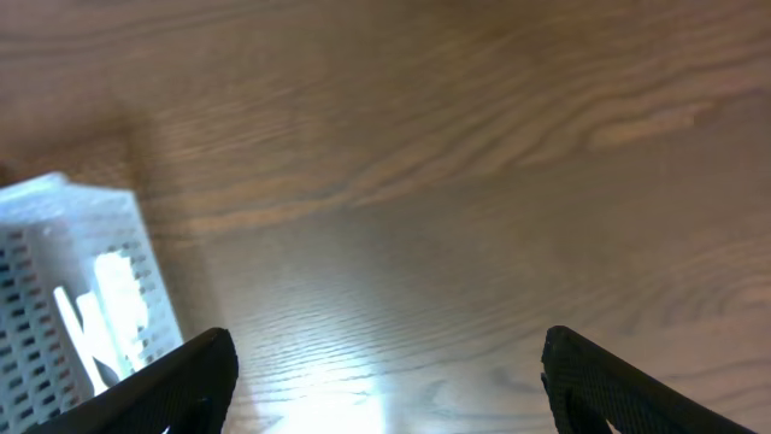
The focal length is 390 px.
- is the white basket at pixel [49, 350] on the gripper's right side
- Nope
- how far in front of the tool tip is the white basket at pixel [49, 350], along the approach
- 19.3 centimeters from the fingertips.
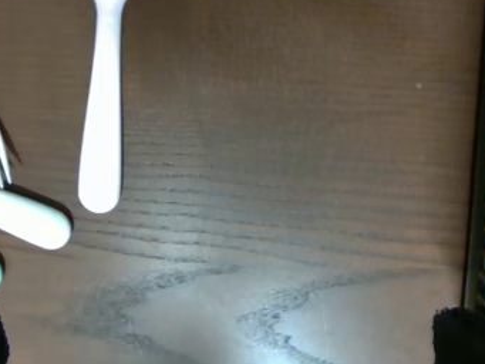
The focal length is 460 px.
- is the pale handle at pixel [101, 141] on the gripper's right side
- Nope
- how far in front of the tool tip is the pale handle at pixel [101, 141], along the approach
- 15.0 centimeters from the fingertips.
